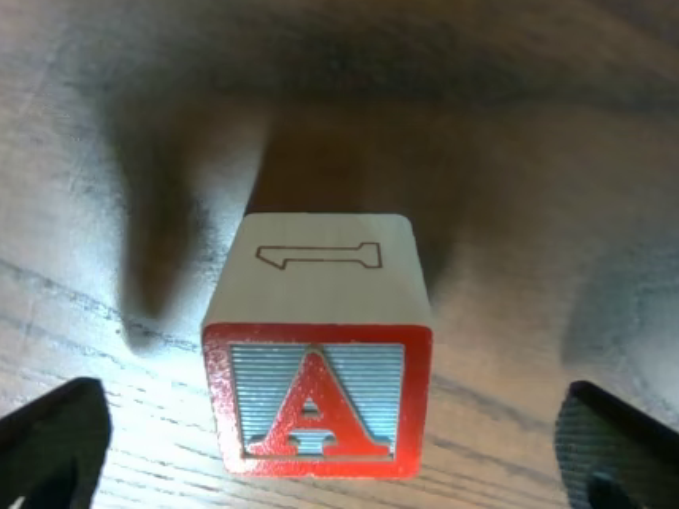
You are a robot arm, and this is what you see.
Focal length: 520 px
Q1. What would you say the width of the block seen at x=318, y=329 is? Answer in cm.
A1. 2.9 centimeters

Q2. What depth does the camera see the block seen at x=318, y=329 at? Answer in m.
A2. 0.064 meters

